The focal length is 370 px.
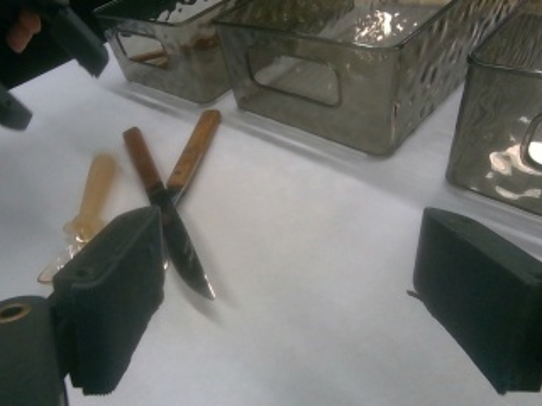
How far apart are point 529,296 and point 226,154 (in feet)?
0.783

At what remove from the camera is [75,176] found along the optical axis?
0.976 feet

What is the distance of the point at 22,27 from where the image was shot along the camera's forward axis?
0.235m

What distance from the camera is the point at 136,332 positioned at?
7.8 centimetres

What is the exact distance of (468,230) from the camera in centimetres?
8.5

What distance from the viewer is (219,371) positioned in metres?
0.168

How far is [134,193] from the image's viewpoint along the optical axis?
270mm

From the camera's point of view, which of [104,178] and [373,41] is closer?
[104,178]

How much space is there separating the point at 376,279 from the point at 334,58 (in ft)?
0.428

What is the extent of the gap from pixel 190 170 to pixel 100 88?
230 millimetres

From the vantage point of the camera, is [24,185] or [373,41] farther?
[373,41]

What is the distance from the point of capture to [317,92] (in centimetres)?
25.3

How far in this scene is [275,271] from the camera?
202mm

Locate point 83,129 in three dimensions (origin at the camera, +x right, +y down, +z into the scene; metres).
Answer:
(-0.183, -0.072, 0.351)

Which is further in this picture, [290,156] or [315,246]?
[290,156]

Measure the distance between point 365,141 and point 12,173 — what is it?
0.302 metres

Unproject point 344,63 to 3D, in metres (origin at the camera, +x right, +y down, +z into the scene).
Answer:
(0.043, -0.082, 0.219)
